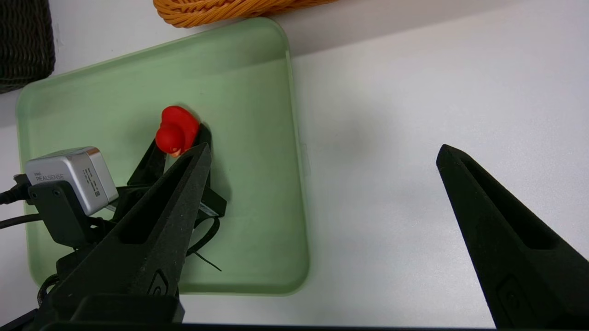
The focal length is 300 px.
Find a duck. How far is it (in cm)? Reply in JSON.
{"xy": [176, 130], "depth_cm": 28.7}
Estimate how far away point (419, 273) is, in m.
0.258
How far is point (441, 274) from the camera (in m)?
0.253
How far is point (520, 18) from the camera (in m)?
0.238
